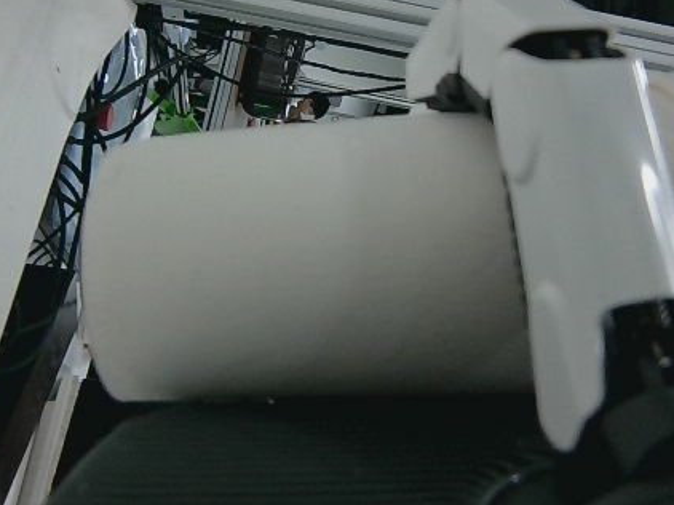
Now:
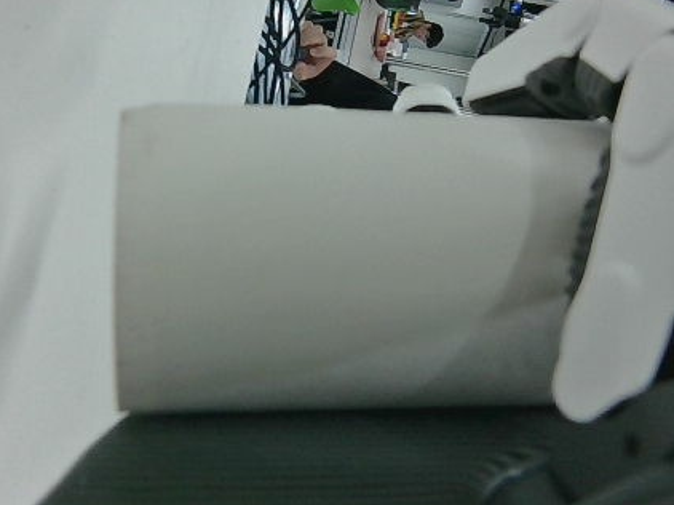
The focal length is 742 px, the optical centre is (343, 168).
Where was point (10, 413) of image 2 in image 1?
out of view
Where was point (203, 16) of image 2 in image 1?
out of view
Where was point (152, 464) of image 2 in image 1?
on the gripper
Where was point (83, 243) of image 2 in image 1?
out of view
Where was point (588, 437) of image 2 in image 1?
on the gripper
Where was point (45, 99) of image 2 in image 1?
out of view
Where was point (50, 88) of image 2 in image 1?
out of view
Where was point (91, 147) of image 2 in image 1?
out of view
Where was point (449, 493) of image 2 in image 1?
on the gripper
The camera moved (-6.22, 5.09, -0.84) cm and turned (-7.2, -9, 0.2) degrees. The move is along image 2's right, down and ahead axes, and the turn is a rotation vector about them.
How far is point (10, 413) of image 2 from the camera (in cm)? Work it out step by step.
Match in image 1: out of view, so can't triangulate
Depth ≈ 26.6 cm
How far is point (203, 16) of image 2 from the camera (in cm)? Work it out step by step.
Match in image 1: out of view, so can't triangulate
Depth ≈ 41.3 cm
